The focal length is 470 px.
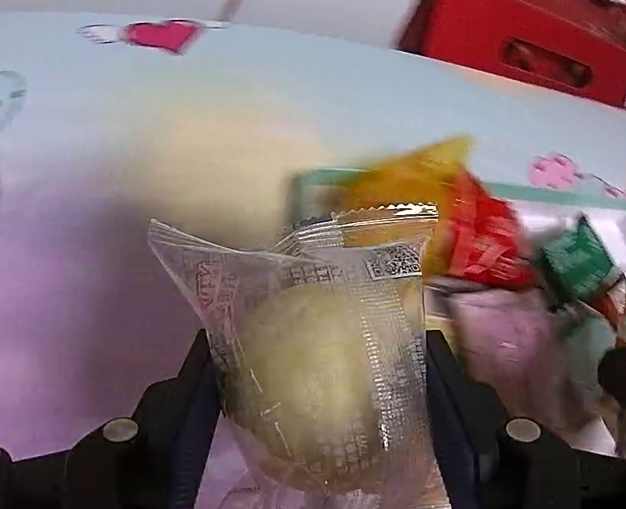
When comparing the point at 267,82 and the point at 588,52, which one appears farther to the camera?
the point at 588,52

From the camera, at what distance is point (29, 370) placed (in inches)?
7.20

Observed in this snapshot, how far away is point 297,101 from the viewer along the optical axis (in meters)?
0.303

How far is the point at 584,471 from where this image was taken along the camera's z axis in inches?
2.75

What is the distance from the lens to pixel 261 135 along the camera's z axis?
0.281 metres

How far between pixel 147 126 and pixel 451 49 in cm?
32.3

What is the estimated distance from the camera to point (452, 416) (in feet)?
0.284

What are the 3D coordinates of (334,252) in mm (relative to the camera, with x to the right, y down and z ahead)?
(5, 0, 116)

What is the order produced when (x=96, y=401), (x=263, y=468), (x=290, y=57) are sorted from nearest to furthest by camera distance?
(x=263, y=468) → (x=96, y=401) → (x=290, y=57)

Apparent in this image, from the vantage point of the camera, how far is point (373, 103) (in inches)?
12.76

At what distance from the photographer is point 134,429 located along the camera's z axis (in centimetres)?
7.7

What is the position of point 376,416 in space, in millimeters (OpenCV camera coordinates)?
(15, 38, 105)

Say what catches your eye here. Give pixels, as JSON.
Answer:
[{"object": "clear-wrapped pale bun", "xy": [309, 370]}]

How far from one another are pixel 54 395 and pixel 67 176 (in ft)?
0.389

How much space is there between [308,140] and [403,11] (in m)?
0.184

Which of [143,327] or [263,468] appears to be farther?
[143,327]

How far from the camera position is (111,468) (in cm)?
6.7

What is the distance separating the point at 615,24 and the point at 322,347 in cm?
67.5
